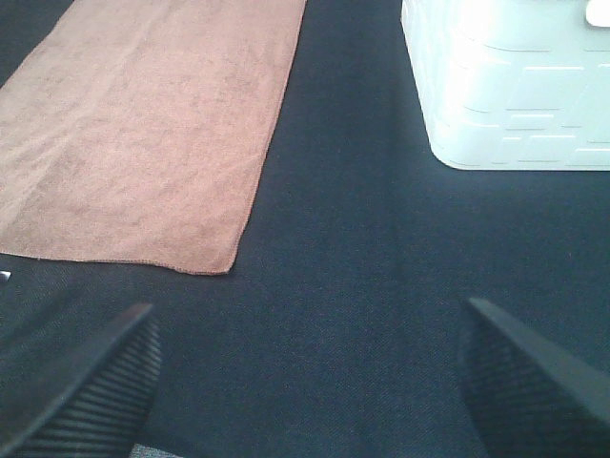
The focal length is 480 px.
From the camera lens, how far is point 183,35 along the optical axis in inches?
24.64

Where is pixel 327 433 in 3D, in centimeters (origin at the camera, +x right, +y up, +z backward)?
(1.5, -14.7, -32.1)

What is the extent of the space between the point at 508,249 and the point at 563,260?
1.74 inches

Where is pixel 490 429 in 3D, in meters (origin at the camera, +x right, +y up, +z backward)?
(0.040, -0.047, -0.104)

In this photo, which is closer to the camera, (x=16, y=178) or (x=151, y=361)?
(x=151, y=361)

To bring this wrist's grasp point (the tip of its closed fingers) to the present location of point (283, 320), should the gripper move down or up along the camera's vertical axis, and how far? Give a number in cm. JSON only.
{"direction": "down", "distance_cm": 5.3}

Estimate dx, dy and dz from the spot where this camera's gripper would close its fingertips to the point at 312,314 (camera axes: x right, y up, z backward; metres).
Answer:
(0.005, -0.049, -0.255)

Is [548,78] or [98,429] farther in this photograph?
[548,78]

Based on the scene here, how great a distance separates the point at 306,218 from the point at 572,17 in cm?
25.3

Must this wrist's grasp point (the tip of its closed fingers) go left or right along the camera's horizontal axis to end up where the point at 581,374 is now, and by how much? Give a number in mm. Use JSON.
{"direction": "right", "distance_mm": 47}

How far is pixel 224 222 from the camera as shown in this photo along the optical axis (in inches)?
17.07

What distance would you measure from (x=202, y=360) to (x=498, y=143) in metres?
0.31

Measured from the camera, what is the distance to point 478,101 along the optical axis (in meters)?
0.40

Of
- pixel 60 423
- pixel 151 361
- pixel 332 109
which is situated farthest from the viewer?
pixel 332 109

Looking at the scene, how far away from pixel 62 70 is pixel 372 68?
0.37m

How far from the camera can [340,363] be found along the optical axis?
351 millimetres

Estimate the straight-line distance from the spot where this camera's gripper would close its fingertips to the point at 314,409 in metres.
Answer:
0.23

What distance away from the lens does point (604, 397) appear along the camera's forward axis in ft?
0.25

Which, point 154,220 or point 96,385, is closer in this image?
point 96,385

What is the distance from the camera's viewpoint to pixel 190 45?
0.61 m

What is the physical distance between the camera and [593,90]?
15.05 inches

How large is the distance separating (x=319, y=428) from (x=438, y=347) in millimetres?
106

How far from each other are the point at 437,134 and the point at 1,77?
0.50 m

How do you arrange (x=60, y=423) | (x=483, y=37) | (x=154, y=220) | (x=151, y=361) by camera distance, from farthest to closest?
(x=154, y=220)
(x=483, y=37)
(x=151, y=361)
(x=60, y=423)

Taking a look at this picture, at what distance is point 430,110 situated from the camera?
0.48 metres

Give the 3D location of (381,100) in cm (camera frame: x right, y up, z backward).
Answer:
(8.7, 12.7, -54.3)

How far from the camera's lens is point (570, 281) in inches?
15.41
